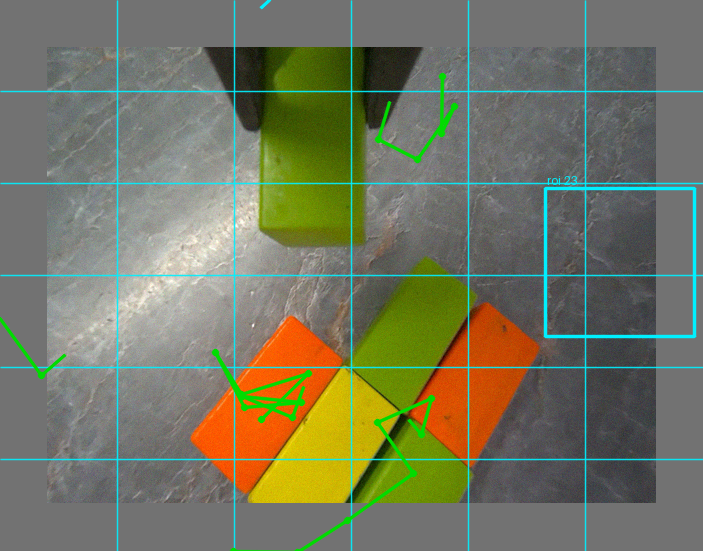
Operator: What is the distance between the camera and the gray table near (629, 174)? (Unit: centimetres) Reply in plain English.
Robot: Looks like 22.4 cm.
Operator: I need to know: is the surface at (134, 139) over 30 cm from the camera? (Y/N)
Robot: N.
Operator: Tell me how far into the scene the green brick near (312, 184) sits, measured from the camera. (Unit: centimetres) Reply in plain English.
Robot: That's 7.9 cm.
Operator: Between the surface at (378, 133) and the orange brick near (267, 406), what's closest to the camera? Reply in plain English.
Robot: It's the orange brick near (267, 406).
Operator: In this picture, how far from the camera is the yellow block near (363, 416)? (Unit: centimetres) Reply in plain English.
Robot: Approximately 12.4 cm.
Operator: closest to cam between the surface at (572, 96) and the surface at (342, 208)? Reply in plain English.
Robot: The surface at (342, 208) is closer to the camera.
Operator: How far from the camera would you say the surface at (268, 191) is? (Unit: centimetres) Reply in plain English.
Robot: The surface at (268, 191) sits about 7.9 cm away.
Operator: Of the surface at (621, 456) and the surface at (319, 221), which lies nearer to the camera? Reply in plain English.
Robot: It looks like the surface at (319, 221) is nearer.
